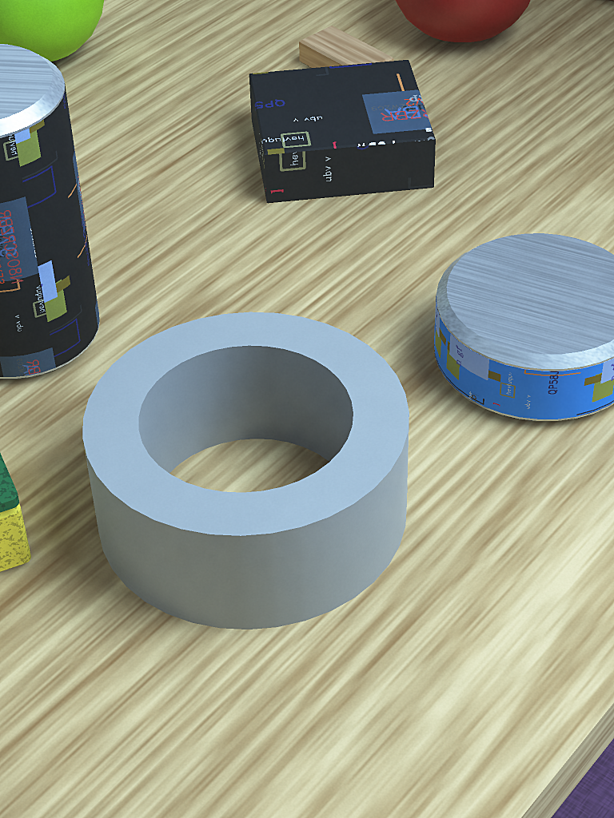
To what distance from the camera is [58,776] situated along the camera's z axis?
0.500 meters

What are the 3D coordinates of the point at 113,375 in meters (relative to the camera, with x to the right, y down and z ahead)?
(-0.070, -0.012, 0.570)

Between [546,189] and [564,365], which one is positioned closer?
[564,365]

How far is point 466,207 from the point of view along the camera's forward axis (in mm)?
723

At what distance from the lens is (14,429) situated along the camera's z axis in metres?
0.620

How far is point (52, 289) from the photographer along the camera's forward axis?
61.5cm

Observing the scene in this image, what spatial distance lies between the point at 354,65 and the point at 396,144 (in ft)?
0.229

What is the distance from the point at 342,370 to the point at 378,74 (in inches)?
9.47

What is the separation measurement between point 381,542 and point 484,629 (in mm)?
46

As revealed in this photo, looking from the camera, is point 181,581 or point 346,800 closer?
point 346,800

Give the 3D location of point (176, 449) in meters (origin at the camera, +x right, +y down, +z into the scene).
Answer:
(-0.050, 0.015, 0.597)

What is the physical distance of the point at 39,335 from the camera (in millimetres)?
625

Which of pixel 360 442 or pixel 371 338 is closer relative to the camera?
pixel 360 442

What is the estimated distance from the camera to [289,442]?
0.611 meters

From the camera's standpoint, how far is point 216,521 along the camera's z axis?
0.515 metres

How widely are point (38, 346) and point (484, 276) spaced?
0.181m

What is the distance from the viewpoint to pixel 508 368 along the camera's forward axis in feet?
1.958
